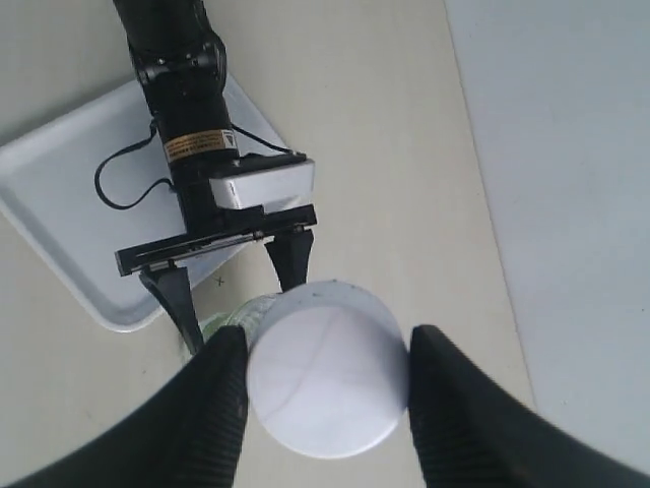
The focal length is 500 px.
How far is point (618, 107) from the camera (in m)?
0.513
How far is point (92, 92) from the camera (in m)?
0.489
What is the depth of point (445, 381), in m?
0.090
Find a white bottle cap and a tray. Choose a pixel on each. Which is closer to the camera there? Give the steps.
White bottle cap: at (328, 367), depth ~ 10.2 cm
Tray: at (62, 203), depth ~ 45.0 cm
Comparison: 10.2 < 45.0
Answer: white bottle cap
